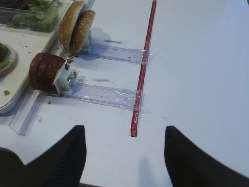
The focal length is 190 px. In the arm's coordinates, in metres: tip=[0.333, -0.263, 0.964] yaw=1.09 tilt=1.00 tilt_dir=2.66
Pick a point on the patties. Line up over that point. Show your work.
Patties: at (44, 72)
Going straight down, the gripper lands at: (124, 185)
Gap right in the image: about -0.122 m
Gap up in the image: about 0.146 m
Image right, in the arm's axes = (cos(yaw), sin(yaw)) = (cos(1.09), sin(1.09)) = (0.462, 0.887)
Image up, in the arm's axes = (-sin(yaw), cos(yaw)) = (-0.887, 0.462)
Move = gap right * image right + gap up * image up = -0.122 * (0.462, 0.887) + 0.146 * (-0.887, 0.462) = (-0.186, -0.041) m
New position = tip + move = (0.333, -0.263) + (-0.186, -0.041) = (0.147, -0.304) m
Distance to move = sqrt((-0.186)^2 + (-0.041)^2) = 0.190 m
Lined up to begin with (within 0.02 m)? 0.190 >= 0.02, so no
